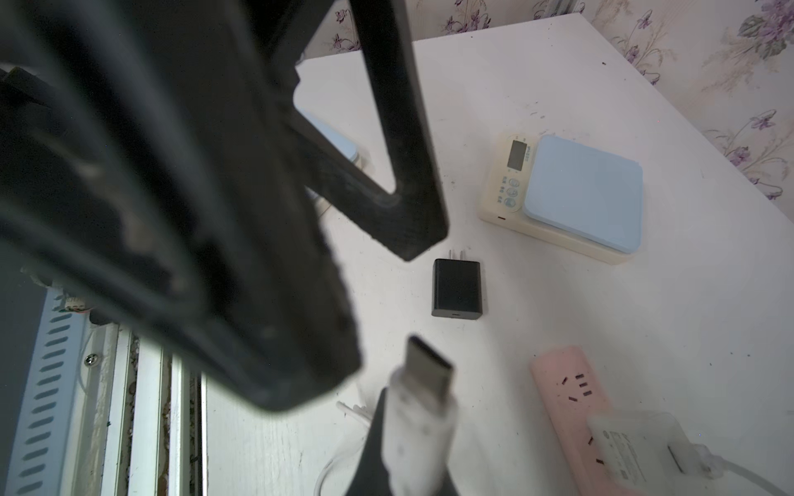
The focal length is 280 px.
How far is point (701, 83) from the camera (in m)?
0.425
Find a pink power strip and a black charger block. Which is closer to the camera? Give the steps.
Pink power strip: pixel (572, 393), depth ≈ 23.6 cm
Black charger block: pixel (456, 274), depth ≈ 27.8 cm
Depths: 23.6 < 27.8
Answer: pink power strip
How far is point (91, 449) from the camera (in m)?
0.230
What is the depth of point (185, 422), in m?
0.243
